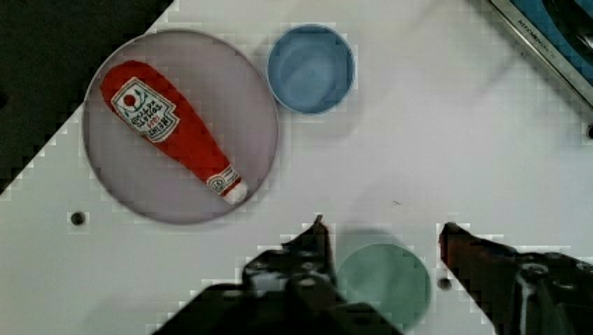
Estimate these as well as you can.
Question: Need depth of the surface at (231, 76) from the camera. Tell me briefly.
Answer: Roughly 0.502 m.

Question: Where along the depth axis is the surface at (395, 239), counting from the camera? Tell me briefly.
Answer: Maybe 0.514 m.

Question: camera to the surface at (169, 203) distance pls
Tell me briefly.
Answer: 0.505 m.

